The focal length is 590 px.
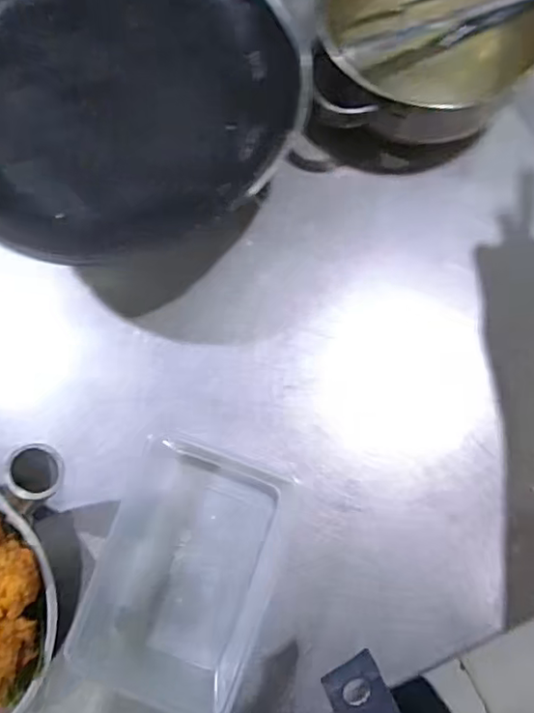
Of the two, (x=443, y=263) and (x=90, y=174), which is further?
(x=443, y=263)

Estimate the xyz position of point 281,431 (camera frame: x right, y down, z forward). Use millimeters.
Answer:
(11, 60, 468)

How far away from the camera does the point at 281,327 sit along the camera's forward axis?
0.48 metres

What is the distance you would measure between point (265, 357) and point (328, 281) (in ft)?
0.27

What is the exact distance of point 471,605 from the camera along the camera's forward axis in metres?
0.44

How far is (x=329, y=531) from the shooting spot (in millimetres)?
456

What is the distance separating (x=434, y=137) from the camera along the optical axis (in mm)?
494

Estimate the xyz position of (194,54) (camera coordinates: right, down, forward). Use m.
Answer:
(-0.052, -0.217, 0.424)

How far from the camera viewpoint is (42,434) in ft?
1.54

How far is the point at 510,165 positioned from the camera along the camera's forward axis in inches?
19.98

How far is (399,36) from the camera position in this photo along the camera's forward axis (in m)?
0.48

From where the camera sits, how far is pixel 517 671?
1.26 meters

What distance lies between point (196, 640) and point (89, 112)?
39.5 cm

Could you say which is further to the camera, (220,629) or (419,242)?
(419,242)

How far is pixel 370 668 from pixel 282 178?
36.7cm

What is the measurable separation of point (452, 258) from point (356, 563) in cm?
25.6

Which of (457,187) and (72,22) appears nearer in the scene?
(72,22)

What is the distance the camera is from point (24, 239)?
0.39 metres

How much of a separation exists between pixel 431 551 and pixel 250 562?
13.9 cm

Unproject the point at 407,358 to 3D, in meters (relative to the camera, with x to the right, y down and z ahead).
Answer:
(0.115, 0.002, 0.484)

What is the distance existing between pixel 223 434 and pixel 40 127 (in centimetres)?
26.3
